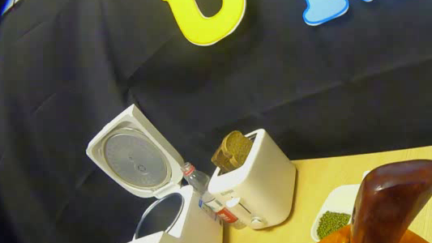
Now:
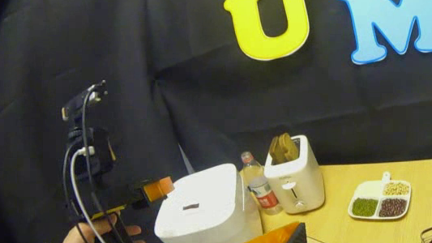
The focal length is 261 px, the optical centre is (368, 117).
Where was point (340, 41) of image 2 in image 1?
[286, 2]
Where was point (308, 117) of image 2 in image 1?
[274, 103]
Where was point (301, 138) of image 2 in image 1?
[257, 134]
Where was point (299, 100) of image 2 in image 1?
[260, 84]
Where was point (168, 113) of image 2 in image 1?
hidden
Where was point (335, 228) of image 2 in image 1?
out of view
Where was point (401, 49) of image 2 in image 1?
out of view
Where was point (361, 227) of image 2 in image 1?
out of view
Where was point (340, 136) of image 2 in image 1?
[318, 122]
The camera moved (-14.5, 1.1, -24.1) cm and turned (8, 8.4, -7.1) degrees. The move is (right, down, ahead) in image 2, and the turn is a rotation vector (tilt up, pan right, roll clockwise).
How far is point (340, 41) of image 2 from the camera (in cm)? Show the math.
Match in image 1: (286, 2)
Lens distortion: too large to triangulate
Estimated depth ≈ 77.1 cm
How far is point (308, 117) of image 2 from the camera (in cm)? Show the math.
Match in image 1: (274, 103)
Lens distortion: too large to triangulate
Estimated depth ≈ 88.4 cm
